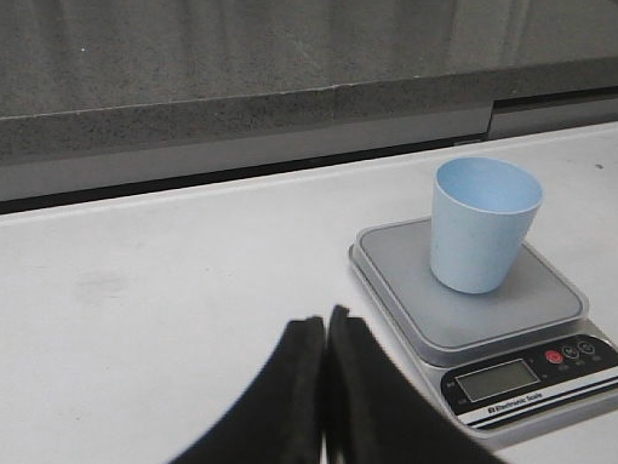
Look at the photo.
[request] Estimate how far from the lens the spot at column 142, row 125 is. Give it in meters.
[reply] Somewhere near 0.556 meters.
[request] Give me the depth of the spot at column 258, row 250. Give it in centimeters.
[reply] 53.8 centimeters, roughly.
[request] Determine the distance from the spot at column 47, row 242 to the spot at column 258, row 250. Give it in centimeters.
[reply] Around 18.5 centimeters, point to point.
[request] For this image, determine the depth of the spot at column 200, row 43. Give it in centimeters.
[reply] I'd estimate 69.2 centimeters.
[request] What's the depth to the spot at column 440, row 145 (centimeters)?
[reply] It's roughly 72.1 centimeters from the lens.
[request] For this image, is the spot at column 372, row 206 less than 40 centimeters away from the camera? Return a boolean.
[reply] False
